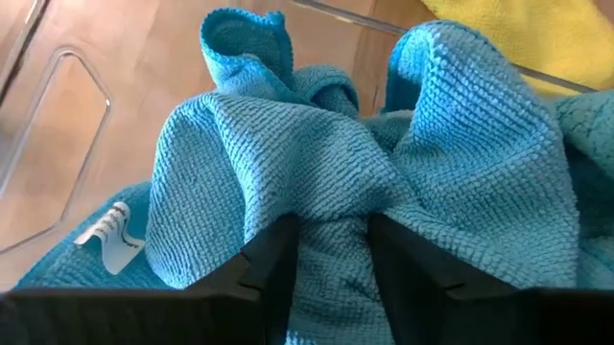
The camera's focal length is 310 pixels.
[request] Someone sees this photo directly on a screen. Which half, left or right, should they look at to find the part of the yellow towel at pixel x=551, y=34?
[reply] right
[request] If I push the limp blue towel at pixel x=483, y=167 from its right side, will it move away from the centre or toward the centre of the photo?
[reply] toward the centre
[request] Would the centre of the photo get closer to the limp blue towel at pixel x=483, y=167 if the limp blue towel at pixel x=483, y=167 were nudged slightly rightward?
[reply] no
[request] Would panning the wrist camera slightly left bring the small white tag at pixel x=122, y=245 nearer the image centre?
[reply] yes
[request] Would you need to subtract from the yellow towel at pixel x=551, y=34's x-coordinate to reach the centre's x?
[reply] yes
